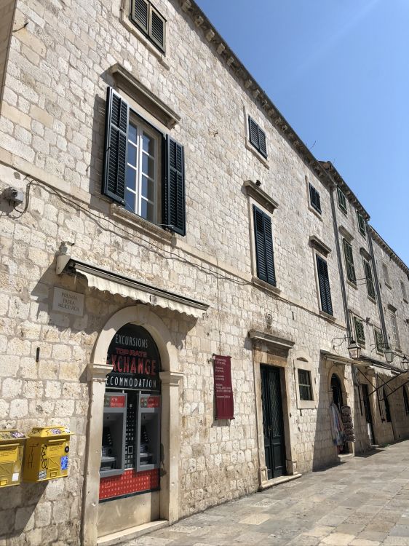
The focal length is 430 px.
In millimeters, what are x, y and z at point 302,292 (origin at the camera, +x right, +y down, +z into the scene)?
(2601, 512, 11414)

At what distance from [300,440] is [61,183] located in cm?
767

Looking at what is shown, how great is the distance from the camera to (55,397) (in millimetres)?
4492

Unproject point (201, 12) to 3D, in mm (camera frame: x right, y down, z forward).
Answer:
(-67, -5342, 8820)

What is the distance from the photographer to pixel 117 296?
5523 millimetres

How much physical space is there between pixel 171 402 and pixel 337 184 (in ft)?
42.8

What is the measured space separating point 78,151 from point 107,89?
123cm

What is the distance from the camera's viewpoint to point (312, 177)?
47.0 ft

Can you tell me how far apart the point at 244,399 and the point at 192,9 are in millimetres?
7728

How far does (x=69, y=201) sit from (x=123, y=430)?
2880 millimetres

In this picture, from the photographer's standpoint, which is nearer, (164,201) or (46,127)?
(46,127)

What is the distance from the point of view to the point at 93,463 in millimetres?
4688

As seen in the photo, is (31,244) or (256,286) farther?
(256,286)

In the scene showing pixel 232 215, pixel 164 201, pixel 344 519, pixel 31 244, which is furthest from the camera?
pixel 232 215

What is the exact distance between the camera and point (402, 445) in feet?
50.6

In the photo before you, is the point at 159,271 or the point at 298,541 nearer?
the point at 298,541

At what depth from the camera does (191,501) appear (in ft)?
19.9

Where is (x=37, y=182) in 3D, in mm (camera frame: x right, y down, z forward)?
(-1873, -1016, 4816)

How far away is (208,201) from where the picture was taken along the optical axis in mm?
8094

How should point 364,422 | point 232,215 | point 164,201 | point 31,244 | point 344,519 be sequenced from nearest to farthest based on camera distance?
point 31,244 → point 344,519 → point 164,201 → point 232,215 → point 364,422

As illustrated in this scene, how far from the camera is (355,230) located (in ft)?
58.9

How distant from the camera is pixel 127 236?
5.92 meters

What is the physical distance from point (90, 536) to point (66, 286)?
2.66 m
